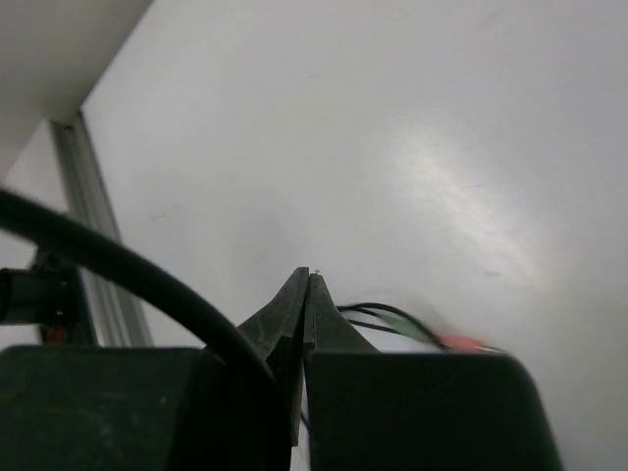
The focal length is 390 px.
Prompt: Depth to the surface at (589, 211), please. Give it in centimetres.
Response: 19.5 cm

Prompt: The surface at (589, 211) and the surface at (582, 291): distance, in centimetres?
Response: 4.1 cm

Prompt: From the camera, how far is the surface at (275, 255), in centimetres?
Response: 30.2 cm

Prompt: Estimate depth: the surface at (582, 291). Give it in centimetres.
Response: 19.1 cm

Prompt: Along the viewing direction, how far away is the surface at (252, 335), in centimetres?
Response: 8.5 cm

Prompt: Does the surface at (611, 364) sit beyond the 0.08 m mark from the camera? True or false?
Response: true

